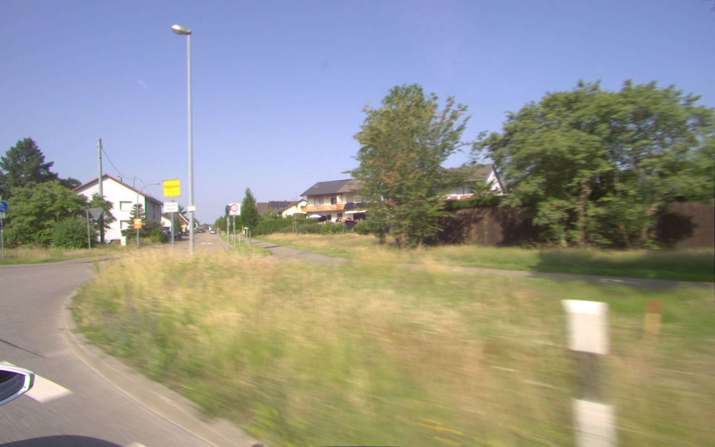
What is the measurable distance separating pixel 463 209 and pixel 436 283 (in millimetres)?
15581

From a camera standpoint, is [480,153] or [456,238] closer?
[480,153]

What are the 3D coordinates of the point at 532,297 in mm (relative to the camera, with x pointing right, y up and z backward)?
(2774, -1025, -5807)

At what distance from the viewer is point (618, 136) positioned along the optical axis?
1474 cm

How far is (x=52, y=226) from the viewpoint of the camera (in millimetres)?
31527

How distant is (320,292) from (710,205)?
49.1 ft

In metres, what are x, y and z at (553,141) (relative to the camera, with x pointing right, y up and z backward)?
(7.76, 3.38, -14.52)

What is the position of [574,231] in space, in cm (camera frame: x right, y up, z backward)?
(964, -6, -1631)

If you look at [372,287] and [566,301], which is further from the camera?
[372,287]

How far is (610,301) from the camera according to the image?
19.4 ft

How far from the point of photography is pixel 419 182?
57.1 ft

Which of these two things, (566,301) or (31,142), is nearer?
(566,301)

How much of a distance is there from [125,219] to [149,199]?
523cm

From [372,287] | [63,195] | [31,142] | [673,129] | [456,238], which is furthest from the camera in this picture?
[31,142]

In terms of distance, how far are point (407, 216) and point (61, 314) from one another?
16095mm

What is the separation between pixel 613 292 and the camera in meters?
6.52

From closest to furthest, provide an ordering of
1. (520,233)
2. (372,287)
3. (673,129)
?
(372,287) < (673,129) < (520,233)

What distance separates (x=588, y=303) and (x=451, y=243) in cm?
1714

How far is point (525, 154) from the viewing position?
14653 millimetres

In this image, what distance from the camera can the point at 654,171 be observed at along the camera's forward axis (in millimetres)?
14274

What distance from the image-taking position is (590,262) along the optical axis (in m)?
11.7

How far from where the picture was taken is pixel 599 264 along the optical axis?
11.5 m

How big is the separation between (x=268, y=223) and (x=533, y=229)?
47708 mm
